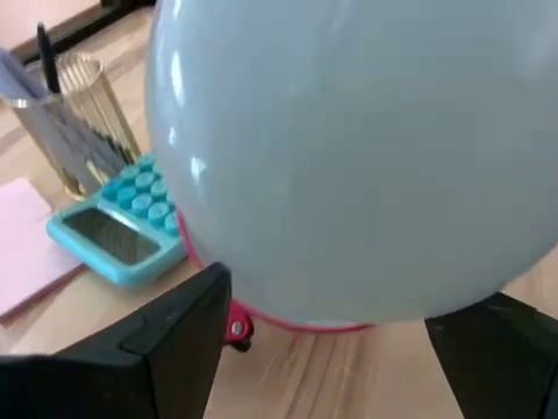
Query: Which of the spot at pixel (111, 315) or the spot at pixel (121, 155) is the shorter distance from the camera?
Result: It looks like the spot at pixel (111, 315) is nearer.
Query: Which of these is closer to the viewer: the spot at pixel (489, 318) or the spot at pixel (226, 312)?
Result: The spot at pixel (489, 318) is the nearer one.
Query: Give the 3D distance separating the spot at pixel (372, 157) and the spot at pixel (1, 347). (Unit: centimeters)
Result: They're about 29.5 cm apart.
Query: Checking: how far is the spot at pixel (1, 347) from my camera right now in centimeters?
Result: I'd estimate 25.5 cm.
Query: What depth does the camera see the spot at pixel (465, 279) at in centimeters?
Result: Roughly 7.0 cm from the viewpoint.
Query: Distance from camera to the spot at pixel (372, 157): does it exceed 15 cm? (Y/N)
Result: N
